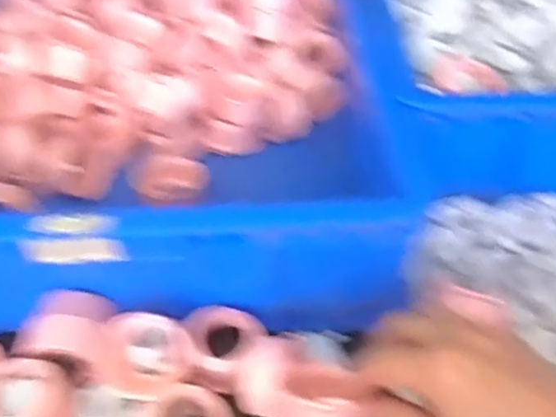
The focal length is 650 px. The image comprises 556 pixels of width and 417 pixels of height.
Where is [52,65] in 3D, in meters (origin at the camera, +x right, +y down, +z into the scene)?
(-0.207, -0.131, 0.588)

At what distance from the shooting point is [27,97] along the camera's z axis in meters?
0.58

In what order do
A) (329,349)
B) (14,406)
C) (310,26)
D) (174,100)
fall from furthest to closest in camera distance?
(310,26) > (174,100) > (329,349) > (14,406)

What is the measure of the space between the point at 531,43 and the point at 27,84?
17.52 inches

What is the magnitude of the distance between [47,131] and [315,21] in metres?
0.29

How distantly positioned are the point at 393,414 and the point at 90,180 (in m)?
0.35

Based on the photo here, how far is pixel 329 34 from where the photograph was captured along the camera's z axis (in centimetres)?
64.7

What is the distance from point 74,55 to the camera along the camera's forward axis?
595 mm

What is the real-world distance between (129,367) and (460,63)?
334 millimetres

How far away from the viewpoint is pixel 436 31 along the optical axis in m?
0.57

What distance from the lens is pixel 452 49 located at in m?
0.56

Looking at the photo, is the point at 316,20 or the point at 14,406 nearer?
the point at 14,406

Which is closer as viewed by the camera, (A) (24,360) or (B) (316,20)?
(A) (24,360)

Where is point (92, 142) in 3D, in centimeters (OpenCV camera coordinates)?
(-16.7, -6.0, 58.0)

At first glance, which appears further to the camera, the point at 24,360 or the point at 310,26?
the point at 310,26

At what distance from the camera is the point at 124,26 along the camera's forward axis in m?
0.62

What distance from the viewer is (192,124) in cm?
60.9

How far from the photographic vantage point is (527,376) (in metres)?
0.30

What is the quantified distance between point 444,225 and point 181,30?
30.9 centimetres

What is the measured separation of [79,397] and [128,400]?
1.21 inches

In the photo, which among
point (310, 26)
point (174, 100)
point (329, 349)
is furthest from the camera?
point (310, 26)

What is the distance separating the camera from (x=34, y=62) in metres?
0.58

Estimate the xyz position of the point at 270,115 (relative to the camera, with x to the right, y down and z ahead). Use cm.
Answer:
(-0.7, -8.7, 60.2)
